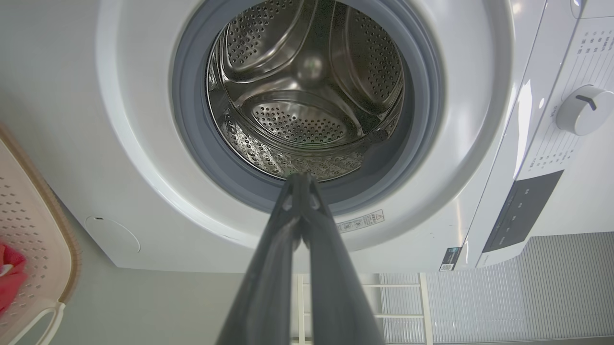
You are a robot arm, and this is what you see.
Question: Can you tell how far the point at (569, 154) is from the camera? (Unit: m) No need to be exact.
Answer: 0.31 m

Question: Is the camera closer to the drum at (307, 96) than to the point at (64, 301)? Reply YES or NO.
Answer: NO

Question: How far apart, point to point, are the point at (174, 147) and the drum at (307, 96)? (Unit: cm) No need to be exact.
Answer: 42 cm

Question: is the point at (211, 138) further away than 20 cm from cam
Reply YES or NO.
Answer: YES

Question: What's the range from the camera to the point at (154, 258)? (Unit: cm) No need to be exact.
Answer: 47 cm

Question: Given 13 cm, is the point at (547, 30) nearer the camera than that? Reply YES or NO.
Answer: NO

